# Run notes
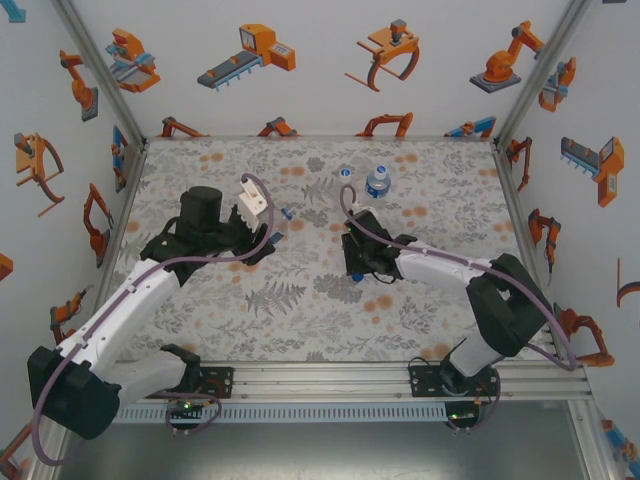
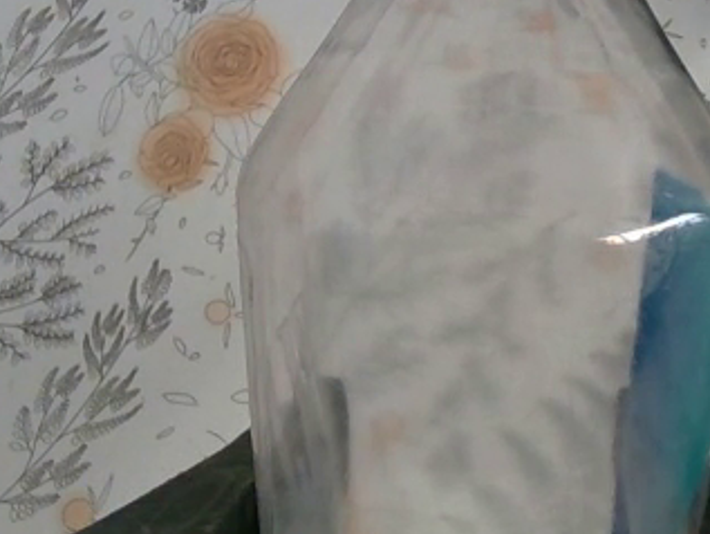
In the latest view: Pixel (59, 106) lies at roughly 36 cm from the camera.
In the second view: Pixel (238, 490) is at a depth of 10 cm.
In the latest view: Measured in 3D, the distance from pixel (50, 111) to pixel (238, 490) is 30 cm.
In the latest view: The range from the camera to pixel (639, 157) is 8 cm.
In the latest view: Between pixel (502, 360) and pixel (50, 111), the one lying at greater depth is pixel (50, 111).
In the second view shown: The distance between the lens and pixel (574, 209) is 8 cm.
